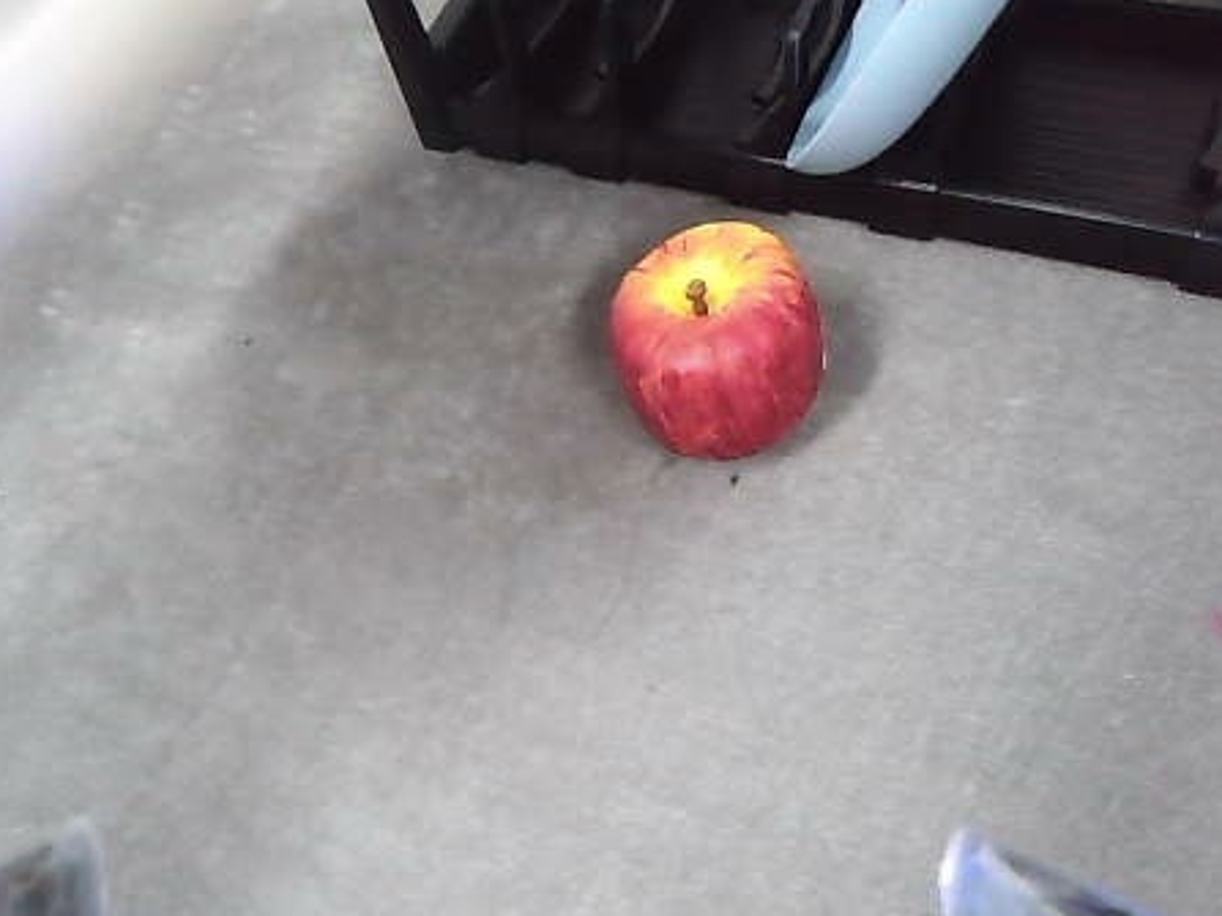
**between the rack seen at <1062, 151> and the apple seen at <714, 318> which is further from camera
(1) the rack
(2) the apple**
1

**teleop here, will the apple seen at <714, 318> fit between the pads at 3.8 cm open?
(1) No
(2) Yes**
1

